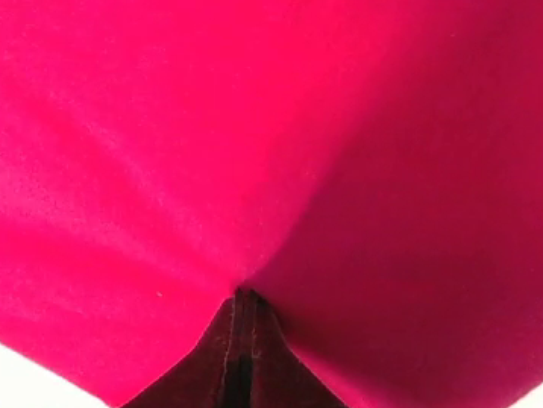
Operator: The point at <59, 103> — depth? Use cm.
Robot: 13.9 centimeters
Operator: What's the length of the vector from the point at <451, 235> to the point at <264, 296>? Use cm.
Robot: 4.6 centimeters
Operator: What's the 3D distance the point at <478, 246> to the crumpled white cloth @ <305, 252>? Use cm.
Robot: no crumpled white cloth in view
Operator: Find the pink cloth and give the pixel.
Robot: <269, 79>
